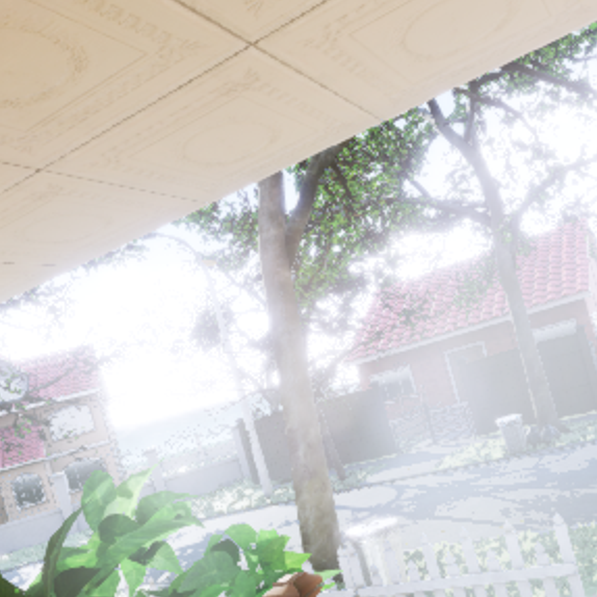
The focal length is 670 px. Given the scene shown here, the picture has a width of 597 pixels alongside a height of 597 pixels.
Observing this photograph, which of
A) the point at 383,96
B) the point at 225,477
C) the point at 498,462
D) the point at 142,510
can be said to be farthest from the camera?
the point at 225,477

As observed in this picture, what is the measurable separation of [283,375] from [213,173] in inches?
270

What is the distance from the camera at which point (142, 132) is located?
8.48 ft

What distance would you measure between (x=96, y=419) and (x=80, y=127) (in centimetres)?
3778

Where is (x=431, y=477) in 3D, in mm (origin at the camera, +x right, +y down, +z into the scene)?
(3489, 4684, 16472)

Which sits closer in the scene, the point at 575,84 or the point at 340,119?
the point at 340,119

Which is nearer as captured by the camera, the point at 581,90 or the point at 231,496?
the point at 581,90

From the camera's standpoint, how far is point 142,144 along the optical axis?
2684 mm

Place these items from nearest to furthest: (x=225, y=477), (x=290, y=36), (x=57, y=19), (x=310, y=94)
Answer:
(x=57, y=19) → (x=290, y=36) → (x=310, y=94) → (x=225, y=477)

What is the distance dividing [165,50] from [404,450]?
21.6 meters

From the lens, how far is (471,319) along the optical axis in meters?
25.9

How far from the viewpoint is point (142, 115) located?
8.08 ft

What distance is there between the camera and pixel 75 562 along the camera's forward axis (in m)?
4.15

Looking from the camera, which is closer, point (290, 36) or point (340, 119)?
point (290, 36)

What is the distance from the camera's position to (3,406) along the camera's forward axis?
83.9ft

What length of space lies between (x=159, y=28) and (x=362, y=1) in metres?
0.60

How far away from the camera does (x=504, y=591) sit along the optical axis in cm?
501

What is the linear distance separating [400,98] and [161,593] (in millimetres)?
3313

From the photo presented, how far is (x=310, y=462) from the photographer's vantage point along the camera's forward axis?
954cm

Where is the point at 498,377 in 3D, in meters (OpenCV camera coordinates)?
(6.36, 2.57, 20.27)

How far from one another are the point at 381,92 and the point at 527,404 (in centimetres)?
1882

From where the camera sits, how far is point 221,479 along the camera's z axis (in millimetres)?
28768

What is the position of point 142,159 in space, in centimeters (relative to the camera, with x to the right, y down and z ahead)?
(-59, -52, 281)
